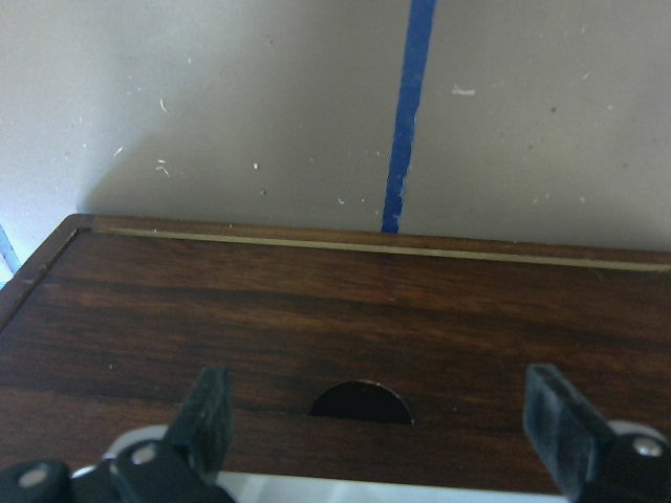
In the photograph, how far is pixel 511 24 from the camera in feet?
0.641

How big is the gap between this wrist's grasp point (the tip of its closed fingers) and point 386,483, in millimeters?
42

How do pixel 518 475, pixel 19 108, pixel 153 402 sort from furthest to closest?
pixel 19 108
pixel 153 402
pixel 518 475

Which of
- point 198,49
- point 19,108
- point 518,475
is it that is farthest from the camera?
point 19,108

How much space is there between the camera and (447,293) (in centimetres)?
23.7

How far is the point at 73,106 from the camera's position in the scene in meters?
0.238

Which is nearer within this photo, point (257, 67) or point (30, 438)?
point (30, 438)

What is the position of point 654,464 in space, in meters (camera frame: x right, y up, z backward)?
(0.058, -0.040, -0.091)

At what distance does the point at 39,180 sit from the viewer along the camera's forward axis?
27.1cm

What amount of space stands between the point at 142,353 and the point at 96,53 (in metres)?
0.135

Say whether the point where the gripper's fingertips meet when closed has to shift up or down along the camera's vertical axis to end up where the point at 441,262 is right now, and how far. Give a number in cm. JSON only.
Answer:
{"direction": "up", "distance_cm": 3.2}

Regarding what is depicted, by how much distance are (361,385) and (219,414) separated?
79mm

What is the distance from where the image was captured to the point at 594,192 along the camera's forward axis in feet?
0.791

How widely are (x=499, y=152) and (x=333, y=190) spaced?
8.4 centimetres

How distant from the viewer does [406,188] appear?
0.250m

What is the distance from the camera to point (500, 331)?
0.220m

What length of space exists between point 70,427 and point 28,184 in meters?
0.156

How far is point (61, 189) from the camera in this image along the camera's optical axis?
273 mm

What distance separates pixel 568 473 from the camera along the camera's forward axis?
0.114 m

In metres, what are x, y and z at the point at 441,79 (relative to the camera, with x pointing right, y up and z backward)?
(0.042, 0.074, -0.212)

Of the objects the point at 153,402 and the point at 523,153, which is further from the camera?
the point at 523,153

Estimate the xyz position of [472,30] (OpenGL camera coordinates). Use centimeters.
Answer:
(5.2, 8.9, -19.8)

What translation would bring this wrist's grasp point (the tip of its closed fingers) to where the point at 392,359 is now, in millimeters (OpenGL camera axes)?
(9, -8, -48)

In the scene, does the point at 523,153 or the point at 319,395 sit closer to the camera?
the point at 319,395

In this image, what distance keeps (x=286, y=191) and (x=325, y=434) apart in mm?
129

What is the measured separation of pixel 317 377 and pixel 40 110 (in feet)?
0.621

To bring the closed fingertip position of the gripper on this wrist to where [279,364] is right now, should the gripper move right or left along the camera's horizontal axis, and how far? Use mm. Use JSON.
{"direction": "left", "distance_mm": 38}
